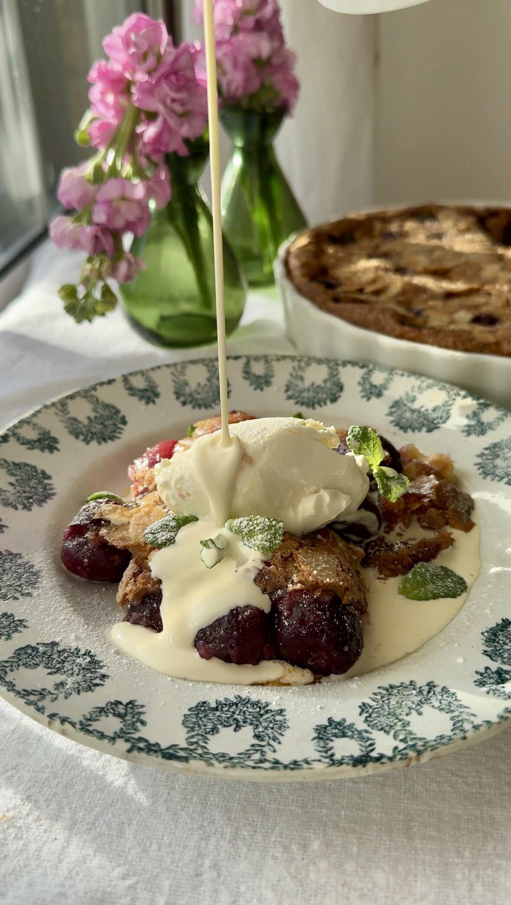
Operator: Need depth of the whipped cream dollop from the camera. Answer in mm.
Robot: The depth is 439mm.
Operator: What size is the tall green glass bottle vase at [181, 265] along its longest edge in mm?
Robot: 99mm or so.
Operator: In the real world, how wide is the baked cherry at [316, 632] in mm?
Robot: Roughly 26mm.
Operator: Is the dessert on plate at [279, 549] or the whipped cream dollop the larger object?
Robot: The dessert on plate is bigger.
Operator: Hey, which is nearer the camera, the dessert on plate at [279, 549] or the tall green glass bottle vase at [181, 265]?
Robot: That would be the dessert on plate.
